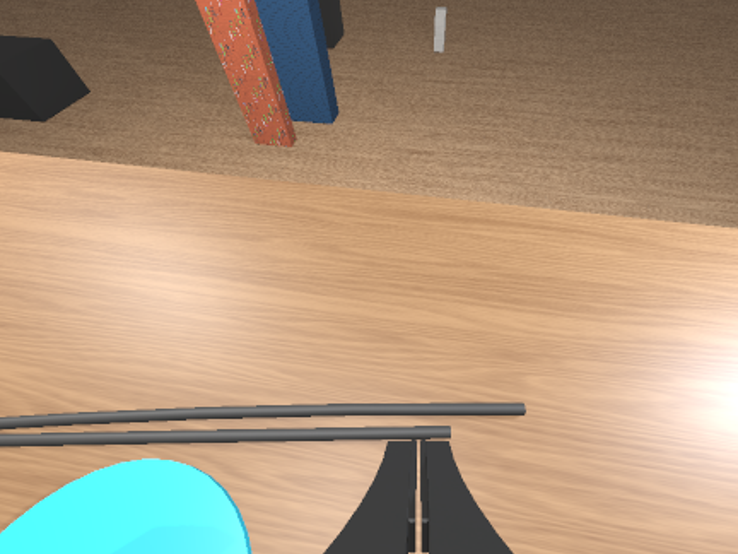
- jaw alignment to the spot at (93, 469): 131 mm to the left and 31 mm down
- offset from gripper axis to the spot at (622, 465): 83 mm to the right and 30 mm down
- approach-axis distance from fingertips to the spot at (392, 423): 46 mm
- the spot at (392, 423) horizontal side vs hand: Left
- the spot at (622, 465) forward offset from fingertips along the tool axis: 36 mm
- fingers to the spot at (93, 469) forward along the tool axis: 33 mm
